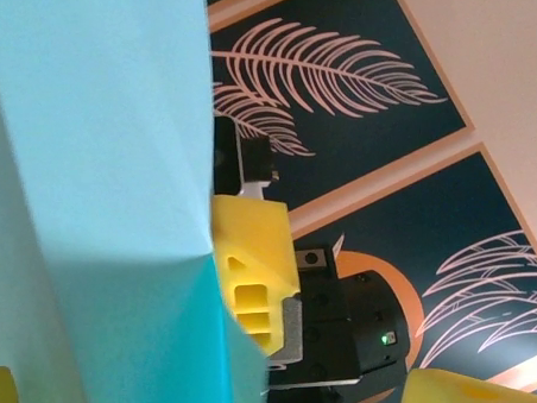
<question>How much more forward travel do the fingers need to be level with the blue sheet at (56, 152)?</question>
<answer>0.5 inches</answer>
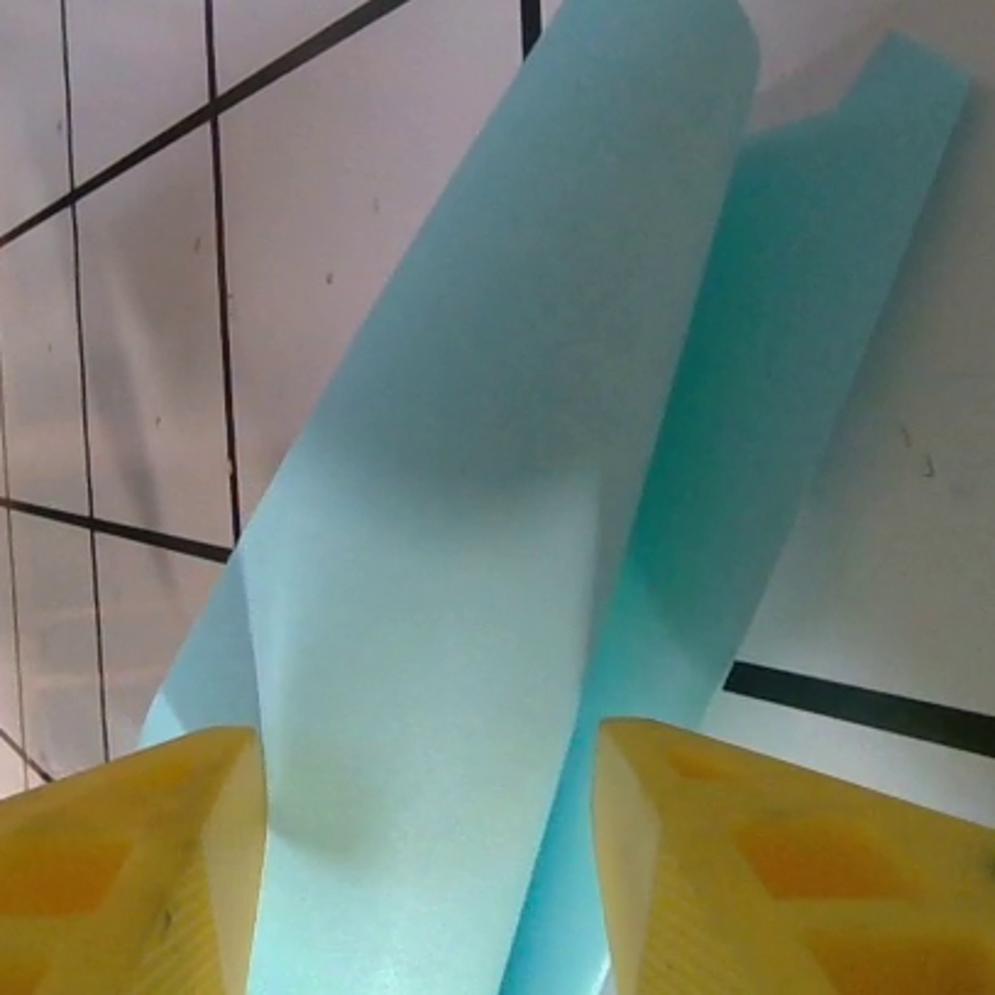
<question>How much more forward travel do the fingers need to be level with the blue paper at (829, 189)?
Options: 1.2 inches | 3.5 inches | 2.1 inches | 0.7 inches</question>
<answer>1.2 inches</answer>
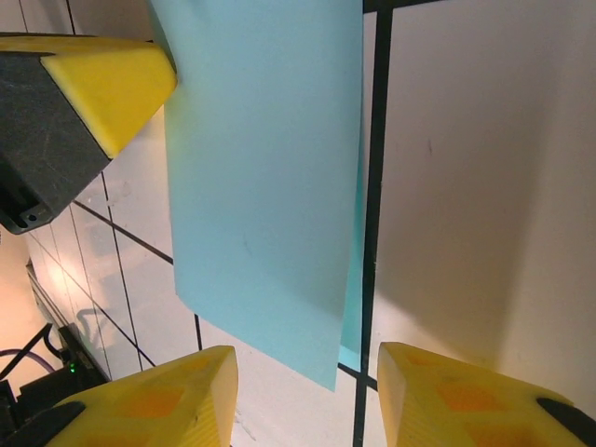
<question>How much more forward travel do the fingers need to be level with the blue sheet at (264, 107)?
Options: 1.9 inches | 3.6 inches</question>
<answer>1.9 inches</answer>
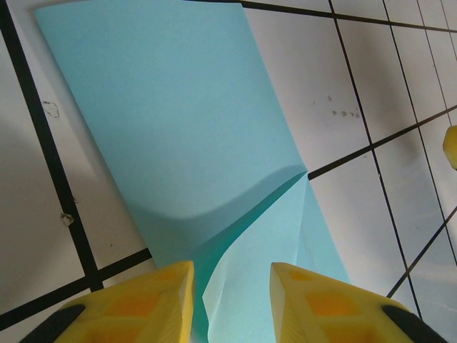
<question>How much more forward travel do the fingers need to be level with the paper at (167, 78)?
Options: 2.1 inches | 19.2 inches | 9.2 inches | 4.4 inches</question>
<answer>2.1 inches</answer>
